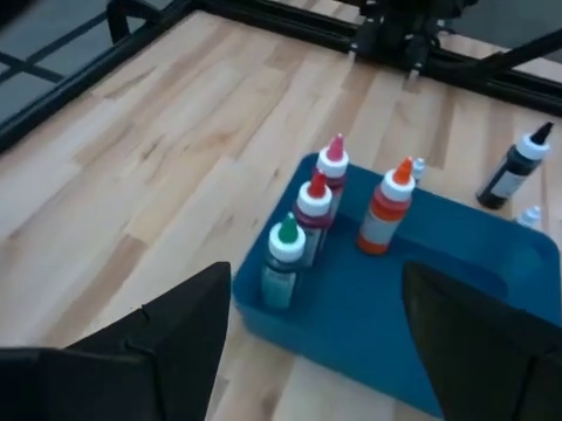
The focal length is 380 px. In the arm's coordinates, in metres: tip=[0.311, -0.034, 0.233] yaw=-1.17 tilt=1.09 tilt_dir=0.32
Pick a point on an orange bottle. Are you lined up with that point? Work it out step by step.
Orange bottle: at (386, 213)
Spot straight below the gripper: below the image
Offset right in the image ≈ 0.106 m
Offset up in the image ≈ 0.175 m
Image right, in the arm's axes = (cos(yaw), sin(yaw)) = (cos(-1.17), sin(-1.17)) = (0.390, -0.921)
Image up, in the arm's axes = (-sin(yaw), cos(yaw)) = (0.921, 0.390)
Move = offset right · image right + offset up · image up = 0.106 · (0.390, -0.921) + 0.175 · (0.921, 0.390) = (0.203, -0.029) m
New position = tip + move = (0.311, -0.034) + (0.203, -0.029) = (0.514, -0.063) m
Length of the move = √(0.203² + (-0.029)²) = 0.205 m
Lined up (within 0.02 m)? 0.205 ≥ 0.02, so no
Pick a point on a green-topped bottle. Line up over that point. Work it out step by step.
Green-topped bottle: at (283, 263)
Spot straight below the gripper: below the image
Offset right in the image ≈ 0.009 m
Offset up in the image ≈ 0.109 m
Image right, in the arm's axes = (cos(yaw), sin(yaw)) = (cos(-1.17), sin(-1.17)) = (0.390, -0.921)
Image up, in the arm's axes = (-sin(yaw), cos(yaw)) = (0.921, 0.390)
Move = offset right · image right + offset up · image up = 0.009 · (0.390, -0.921) + 0.109 · (0.921, 0.390) = (0.104, 0.034) m
New position = tip + move = (0.311, -0.034) + (0.104, 0.034) = (0.415, 0.000) m
Length of the move = √(0.104² + 0.034²) = 0.109 m
Lined up already (within 0.02 m)? 0.109 ≥ 0.02, so no
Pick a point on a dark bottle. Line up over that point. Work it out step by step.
Dark bottle: at (514, 166)
Spot straight below the gripper: below the image
Offset right in the image ≈ 0.263 m
Offset up in the image ≈ 0.255 m
Image right, in the arm's axes = (cos(yaw), sin(yaw)) = (cos(-1.17), sin(-1.17)) = (0.390, -0.921)
Image up, in the arm's axes = (-sin(yaw), cos(yaw)) = (0.921, 0.390)
Move = offset right · image right + offset up · image up = 0.263 · (0.390, -0.921) + 0.255 · (0.921, 0.390) = (0.337, -0.143) m
New position = tip + move = (0.311, -0.034) + (0.337, -0.143) = (0.648, -0.177) m
Length of the move = √(0.337² + (-0.143)²) = 0.366 m
Lined up already (within 0.02 m)? 0.366 ≥ 0.02, so no
